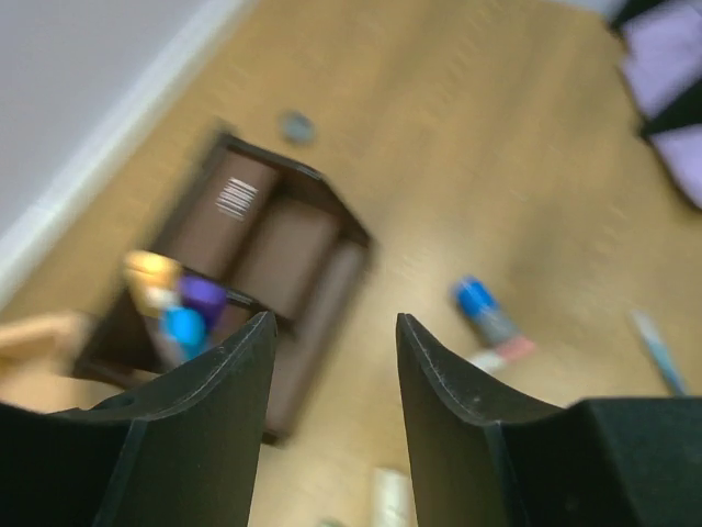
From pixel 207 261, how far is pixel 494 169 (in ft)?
1.00

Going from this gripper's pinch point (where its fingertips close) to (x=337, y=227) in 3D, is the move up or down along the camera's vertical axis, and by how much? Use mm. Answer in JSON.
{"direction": "up", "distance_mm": 53}

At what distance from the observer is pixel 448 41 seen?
50.7 centimetres

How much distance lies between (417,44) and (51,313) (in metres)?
0.49

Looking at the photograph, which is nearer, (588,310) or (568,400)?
(568,400)

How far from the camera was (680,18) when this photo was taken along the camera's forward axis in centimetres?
47.1

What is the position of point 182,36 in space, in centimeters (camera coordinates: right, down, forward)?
(-21.8, -29.6, 54.3)

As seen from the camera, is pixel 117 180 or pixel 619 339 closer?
pixel 619 339

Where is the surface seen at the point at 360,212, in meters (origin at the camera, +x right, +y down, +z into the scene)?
(0.007, -0.057, 0.437)

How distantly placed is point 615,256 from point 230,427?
417mm

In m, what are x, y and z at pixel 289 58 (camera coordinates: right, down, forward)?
(-0.078, -0.252, 0.514)

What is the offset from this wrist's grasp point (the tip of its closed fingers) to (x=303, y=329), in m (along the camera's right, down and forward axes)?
(-0.035, 0.031, 0.203)

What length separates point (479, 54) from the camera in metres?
0.50

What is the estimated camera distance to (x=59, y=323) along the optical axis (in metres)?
0.35

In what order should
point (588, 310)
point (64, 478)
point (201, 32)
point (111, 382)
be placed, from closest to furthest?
point (64, 478), point (111, 382), point (588, 310), point (201, 32)

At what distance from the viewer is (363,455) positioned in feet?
1.18

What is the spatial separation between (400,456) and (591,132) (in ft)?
1.25

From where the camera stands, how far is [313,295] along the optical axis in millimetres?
361

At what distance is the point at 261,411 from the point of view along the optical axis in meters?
0.13

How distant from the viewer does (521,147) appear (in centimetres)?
45.1

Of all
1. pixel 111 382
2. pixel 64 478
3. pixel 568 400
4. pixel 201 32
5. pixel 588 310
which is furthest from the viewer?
pixel 201 32

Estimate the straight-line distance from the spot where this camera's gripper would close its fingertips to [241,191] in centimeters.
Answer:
18.6

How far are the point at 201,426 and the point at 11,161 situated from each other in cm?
50.3

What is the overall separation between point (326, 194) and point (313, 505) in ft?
0.82

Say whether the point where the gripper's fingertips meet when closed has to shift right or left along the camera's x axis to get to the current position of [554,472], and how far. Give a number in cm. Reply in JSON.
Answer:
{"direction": "right", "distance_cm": 2.5}

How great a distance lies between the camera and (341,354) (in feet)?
1.28
